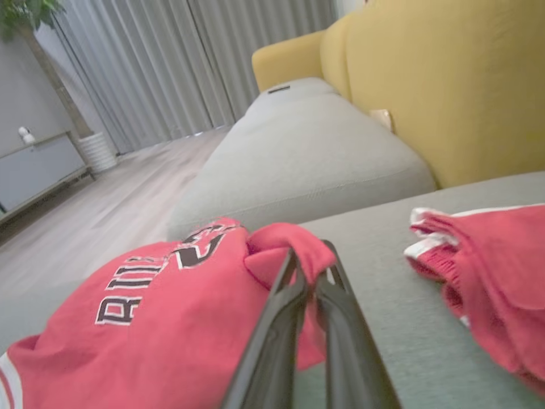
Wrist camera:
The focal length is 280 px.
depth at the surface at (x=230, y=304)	0.14 meters
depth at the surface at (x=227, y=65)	3.44 meters
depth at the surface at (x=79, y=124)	3.15 meters
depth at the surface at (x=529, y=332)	0.11 meters
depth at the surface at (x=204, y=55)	3.40 meters
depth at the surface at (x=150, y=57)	3.46 meters
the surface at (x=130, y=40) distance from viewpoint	3.40 meters
